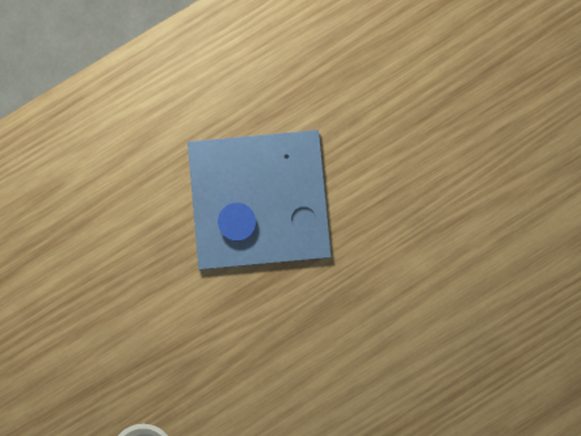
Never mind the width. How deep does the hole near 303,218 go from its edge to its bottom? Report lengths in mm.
4
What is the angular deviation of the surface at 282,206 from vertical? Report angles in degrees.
90
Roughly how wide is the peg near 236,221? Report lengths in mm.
35
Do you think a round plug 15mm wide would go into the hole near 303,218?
Yes
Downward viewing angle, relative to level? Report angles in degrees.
85
